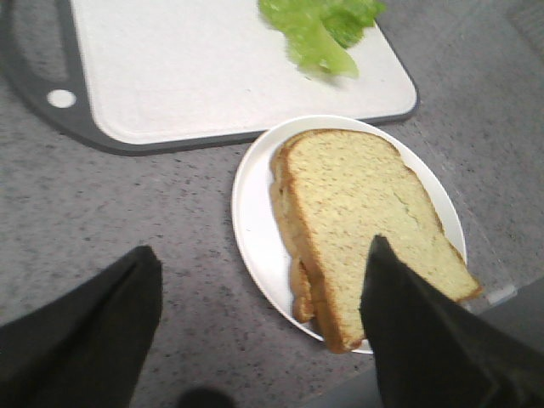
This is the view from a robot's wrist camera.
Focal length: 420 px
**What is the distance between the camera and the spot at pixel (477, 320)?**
about 80 millimetres

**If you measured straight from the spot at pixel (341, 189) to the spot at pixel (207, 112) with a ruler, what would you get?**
about 120 millimetres

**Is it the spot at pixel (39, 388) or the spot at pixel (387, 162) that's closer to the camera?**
the spot at pixel (39, 388)

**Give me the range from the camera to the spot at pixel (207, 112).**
about 321 millimetres

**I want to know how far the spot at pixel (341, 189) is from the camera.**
about 278 millimetres

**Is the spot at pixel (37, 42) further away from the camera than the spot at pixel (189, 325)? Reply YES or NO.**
YES

